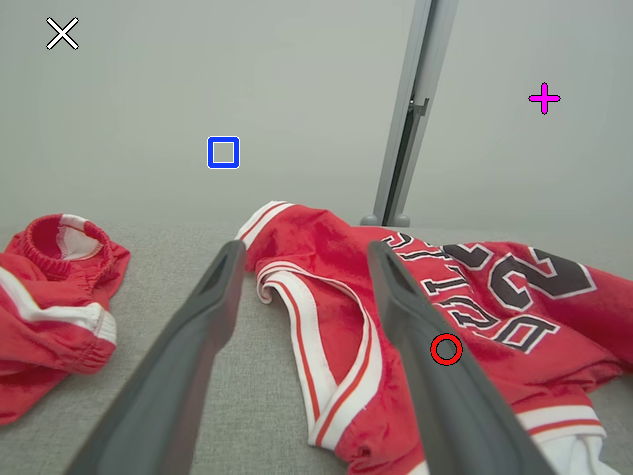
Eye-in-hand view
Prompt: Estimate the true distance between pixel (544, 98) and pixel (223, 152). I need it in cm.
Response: 68.0 cm.

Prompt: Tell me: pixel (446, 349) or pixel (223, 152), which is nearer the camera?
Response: Pixel (446, 349).

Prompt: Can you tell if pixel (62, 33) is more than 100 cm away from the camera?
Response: No.

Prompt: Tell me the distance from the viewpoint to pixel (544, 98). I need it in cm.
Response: 66.5 cm.

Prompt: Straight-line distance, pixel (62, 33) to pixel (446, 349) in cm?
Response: 72.3 cm.

